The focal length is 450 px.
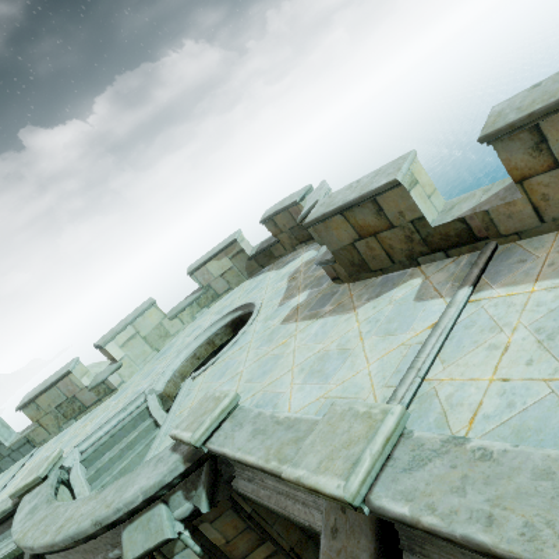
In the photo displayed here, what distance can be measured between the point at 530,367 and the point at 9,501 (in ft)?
40.3

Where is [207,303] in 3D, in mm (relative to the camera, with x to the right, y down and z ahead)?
(-2460, 818, 16007)

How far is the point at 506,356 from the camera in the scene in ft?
12.9

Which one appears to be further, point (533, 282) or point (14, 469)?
point (14, 469)

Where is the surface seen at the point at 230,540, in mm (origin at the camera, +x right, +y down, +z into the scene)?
(-745, 4202, 7457)

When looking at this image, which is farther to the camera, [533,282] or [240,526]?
[240,526]

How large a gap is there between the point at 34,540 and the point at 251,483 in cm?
431

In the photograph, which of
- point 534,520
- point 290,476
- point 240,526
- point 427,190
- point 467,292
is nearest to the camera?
point 534,520

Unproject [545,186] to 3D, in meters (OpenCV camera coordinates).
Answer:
(3.02, -1.06, 4.75)

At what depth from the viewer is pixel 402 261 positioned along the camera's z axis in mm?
7060

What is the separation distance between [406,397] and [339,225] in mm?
3782

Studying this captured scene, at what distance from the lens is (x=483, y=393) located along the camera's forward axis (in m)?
3.77

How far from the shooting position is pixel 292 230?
13.9 m

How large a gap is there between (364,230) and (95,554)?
6735mm

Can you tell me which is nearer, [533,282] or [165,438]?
[533,282]

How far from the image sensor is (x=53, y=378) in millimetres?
14562

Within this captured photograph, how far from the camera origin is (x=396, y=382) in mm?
4787

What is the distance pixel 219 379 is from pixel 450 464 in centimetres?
617

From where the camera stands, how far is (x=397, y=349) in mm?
5319

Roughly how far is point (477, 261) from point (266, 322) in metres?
5.33

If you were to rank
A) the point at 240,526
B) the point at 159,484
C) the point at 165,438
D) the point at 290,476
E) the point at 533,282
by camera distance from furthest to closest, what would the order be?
the point at 165,438, the point at 240,526, the point at 159,484, the point at 533,282, the point at 290,476

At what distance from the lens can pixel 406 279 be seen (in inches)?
268

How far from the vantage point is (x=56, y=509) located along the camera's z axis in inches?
338
